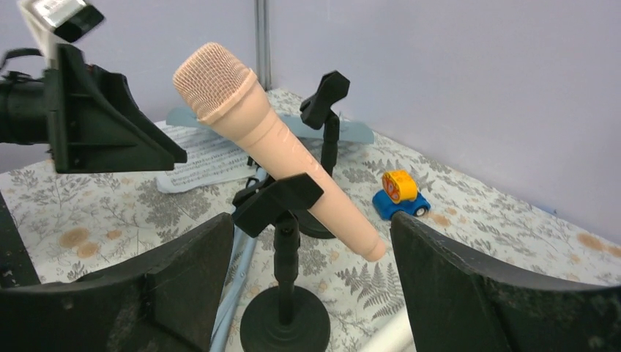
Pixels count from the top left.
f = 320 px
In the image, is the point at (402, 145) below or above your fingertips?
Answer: Above.
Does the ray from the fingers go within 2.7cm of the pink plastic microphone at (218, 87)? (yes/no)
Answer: No.
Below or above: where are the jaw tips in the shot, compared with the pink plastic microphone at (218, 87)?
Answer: Below.
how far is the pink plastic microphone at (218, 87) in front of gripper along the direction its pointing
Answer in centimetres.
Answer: 8cm.
